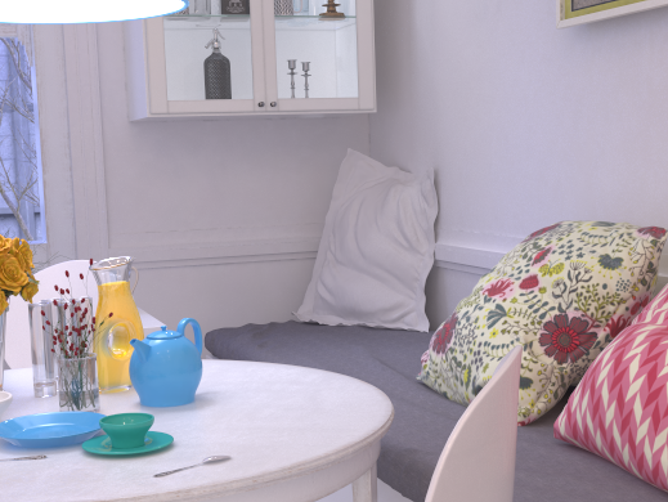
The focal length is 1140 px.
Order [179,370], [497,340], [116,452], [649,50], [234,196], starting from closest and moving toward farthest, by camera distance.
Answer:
[116,452] → [179,370] → [497,340] → [649,50] → [234,196]

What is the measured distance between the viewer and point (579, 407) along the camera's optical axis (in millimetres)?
2195

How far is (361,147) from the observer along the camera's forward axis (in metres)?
4.50

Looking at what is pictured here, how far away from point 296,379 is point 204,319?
2.02 metres

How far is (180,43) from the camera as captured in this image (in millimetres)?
3846

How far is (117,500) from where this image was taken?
1551mm

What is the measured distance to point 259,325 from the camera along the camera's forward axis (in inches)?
164

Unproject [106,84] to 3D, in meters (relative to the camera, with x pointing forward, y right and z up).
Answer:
(4.16, -0.82, 0.60)

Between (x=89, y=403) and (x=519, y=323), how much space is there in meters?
1.01

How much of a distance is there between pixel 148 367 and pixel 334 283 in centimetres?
204

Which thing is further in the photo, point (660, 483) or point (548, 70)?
point (548, 70)

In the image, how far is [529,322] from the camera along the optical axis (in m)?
2.57

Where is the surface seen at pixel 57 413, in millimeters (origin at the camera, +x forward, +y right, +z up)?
(2003, -489, -288)

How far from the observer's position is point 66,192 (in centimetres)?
418

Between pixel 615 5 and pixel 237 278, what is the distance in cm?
204

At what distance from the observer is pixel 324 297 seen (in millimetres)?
4141

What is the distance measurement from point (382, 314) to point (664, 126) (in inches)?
58.8

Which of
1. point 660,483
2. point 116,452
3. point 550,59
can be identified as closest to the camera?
point 116,452

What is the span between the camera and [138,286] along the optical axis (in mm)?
4248

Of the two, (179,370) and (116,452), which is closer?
(116,452)

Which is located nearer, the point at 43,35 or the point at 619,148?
the point at 619,148

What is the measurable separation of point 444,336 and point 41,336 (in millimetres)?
1005

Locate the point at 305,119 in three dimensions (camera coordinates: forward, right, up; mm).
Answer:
(4423, -109, 506)
